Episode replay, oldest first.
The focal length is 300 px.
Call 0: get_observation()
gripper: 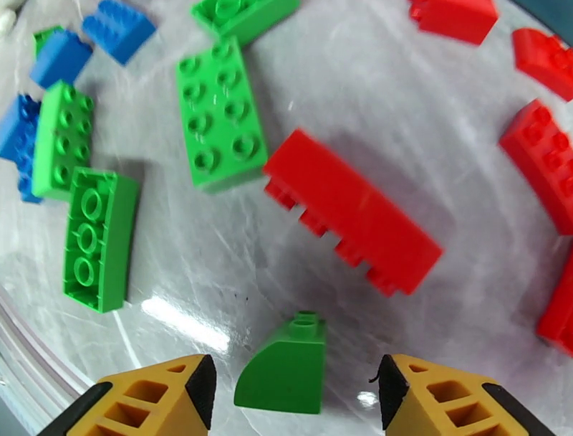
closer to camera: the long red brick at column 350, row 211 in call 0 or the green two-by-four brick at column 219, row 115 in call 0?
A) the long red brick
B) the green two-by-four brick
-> A
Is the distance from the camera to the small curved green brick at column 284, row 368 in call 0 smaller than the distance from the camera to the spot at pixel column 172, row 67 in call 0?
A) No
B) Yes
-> B
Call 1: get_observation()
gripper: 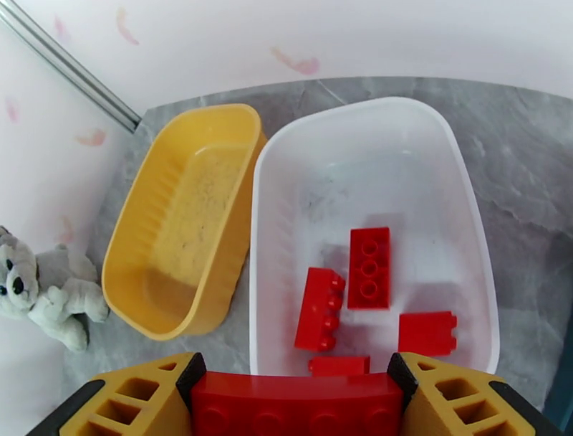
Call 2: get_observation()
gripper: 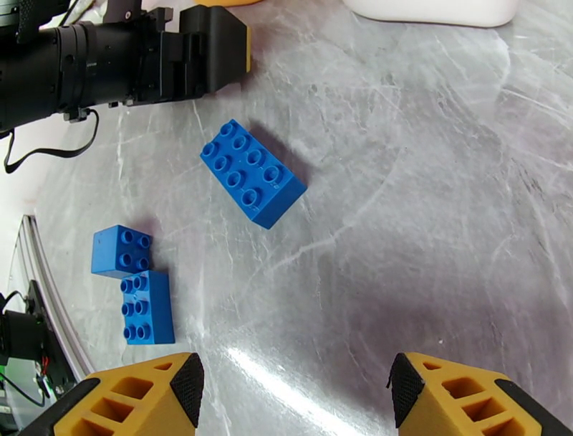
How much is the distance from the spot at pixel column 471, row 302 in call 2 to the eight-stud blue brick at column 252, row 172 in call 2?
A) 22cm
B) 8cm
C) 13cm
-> C
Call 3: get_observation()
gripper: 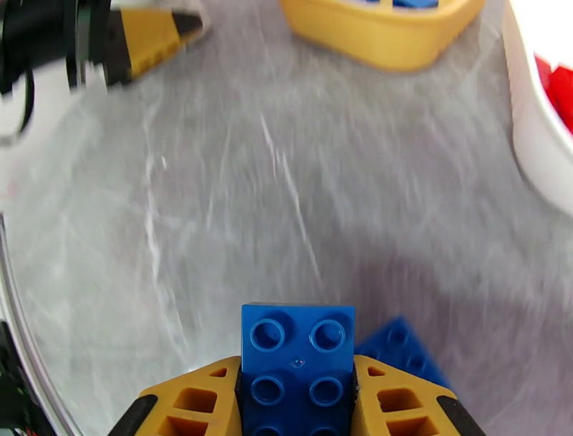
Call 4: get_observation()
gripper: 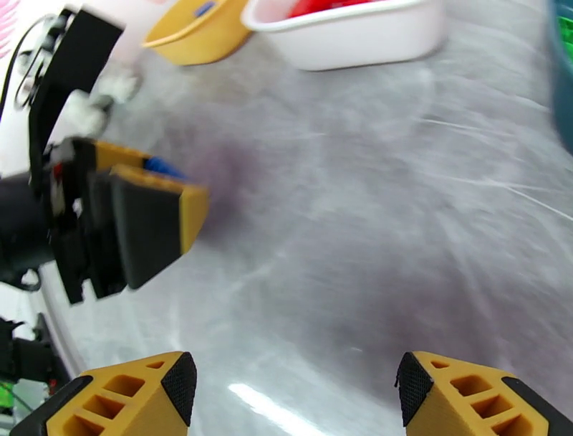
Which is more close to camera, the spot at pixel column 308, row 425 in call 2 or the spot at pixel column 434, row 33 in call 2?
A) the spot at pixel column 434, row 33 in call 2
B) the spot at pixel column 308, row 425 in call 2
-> B
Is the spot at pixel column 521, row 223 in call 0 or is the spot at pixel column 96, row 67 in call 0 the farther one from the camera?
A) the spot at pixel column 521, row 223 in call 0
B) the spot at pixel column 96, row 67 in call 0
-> B
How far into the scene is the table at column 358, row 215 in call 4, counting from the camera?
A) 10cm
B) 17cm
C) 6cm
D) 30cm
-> B
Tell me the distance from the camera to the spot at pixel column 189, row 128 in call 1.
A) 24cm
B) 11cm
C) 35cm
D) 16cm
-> C
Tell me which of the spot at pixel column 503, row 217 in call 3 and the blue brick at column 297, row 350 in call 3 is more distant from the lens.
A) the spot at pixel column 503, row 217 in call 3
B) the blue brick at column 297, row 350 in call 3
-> A
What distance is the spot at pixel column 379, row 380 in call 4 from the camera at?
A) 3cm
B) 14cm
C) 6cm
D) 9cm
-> B
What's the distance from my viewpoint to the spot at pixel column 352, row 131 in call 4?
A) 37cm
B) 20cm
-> B
